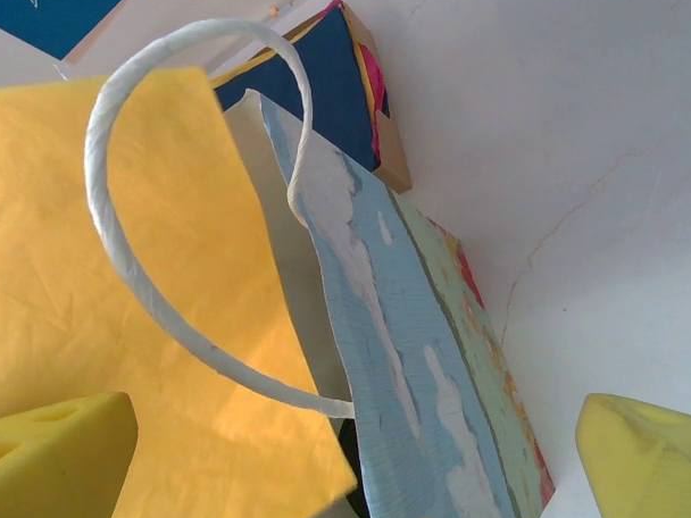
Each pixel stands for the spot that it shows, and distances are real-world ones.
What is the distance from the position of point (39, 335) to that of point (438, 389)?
0.513ft

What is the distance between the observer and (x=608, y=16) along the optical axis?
36.4 centimetres

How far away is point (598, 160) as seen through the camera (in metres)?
0.35

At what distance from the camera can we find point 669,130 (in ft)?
1.07

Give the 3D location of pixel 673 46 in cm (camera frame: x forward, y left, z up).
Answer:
(33.5, -25.1, 16.3)

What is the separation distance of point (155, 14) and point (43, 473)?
67.4cm

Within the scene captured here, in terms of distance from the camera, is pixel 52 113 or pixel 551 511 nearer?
pixel 52 113

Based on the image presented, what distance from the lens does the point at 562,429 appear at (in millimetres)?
325

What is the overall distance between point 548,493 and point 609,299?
144mm

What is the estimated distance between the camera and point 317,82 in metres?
0.46

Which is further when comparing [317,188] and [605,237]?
[605,237]

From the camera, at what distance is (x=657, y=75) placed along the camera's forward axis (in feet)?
1.10

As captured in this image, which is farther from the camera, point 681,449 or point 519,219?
point 519,219

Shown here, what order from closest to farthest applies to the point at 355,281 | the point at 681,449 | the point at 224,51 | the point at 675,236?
the point at 681,449 < the point at 355,281 < the point at 675,236 < the point at 224,51

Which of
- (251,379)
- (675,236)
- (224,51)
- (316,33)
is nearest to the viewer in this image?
(251,379)

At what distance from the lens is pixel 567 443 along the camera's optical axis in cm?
32.1

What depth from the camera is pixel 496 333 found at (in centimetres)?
36.4

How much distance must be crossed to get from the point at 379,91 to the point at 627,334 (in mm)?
293

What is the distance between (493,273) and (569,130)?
0.438 feet

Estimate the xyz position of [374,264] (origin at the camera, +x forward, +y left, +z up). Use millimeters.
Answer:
(213, -14, -2)

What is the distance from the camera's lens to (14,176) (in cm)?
13.6

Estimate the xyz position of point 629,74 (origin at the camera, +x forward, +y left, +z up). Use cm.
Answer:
(34.7, -22.5, 14.6)

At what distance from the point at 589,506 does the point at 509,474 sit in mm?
122
